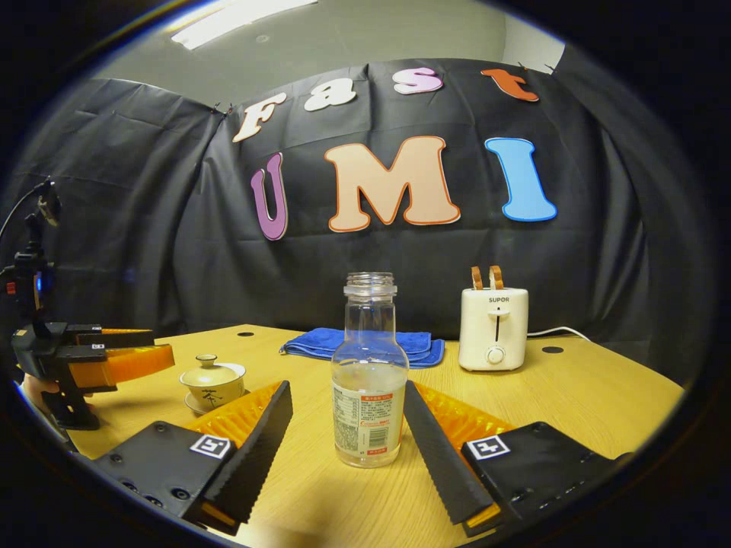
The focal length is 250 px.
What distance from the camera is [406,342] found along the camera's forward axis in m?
0.54

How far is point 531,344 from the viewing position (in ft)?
1.61

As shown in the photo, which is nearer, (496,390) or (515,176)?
(496,390)

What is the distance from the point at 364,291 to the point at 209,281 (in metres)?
1.03

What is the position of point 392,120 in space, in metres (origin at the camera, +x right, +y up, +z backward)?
(0.096, 0.577, -0.659)

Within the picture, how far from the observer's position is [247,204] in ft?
2.80

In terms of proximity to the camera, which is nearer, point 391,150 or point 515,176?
point 515,176

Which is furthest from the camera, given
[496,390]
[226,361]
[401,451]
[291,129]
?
[291,129]

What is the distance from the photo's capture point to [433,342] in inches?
21.67

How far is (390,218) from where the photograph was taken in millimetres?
673

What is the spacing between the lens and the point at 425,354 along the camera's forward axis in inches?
18.33

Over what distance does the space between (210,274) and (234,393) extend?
90.0 cm

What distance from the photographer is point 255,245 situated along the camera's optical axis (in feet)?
2.75

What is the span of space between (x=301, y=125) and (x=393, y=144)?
1.364ft

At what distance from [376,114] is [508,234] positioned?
0.61 metres

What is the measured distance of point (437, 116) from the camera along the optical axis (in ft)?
1.99

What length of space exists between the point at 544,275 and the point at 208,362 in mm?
755

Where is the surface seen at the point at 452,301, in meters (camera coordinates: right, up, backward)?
(0.233, -0.083, -0.620)

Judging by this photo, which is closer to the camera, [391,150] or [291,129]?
[391,150]

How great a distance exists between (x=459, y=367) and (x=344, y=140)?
2.688 ft

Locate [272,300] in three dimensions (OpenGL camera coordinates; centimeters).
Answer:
(-33.2, -10.5, -82.1)

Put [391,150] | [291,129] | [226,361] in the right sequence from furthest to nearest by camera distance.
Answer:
1. [291,129]
2. [391,150]
3. [226,361]

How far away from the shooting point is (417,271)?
0.65 metres
